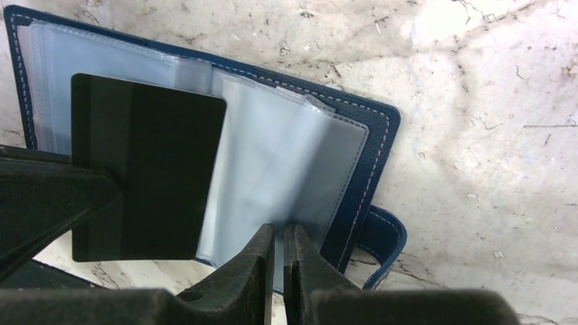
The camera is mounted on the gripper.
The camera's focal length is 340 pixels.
Question: On screen, is the card holder seen at x=298, y=177 positioned down or up compared with the grey credit card seen at x=147, y=128?
Answer: Down.

Question: How should the gripper move laterally to line up with the grey credit card seen at x=147, y=128: to the right or to the left?
Answer: Left.

Question: Would a person carrying the grey credit card seen at x=147, y=128 over to the card holder seen at x=298, y=177 have to move it toward the right or the left side of the photo?
Answer: Right.

